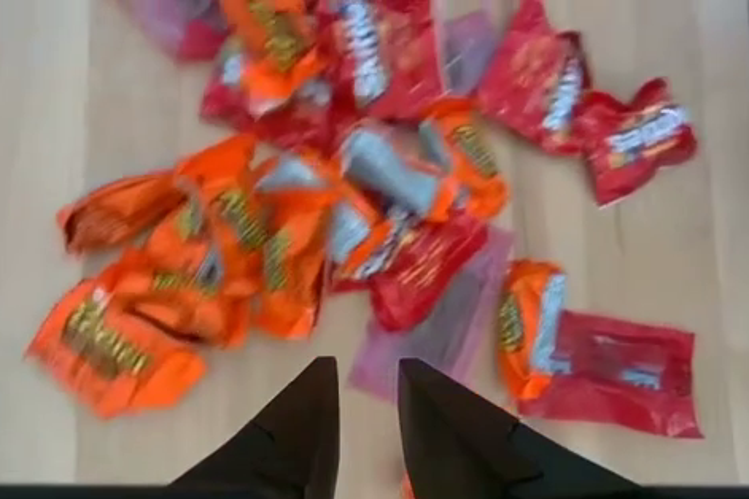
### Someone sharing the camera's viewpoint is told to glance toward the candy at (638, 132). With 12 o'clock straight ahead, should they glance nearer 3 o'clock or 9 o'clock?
3 o'clock

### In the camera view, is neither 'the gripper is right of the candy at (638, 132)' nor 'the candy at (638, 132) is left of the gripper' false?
no

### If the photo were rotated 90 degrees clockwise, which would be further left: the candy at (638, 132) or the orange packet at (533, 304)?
the orange packet

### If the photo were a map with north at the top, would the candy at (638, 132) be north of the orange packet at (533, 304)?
yes

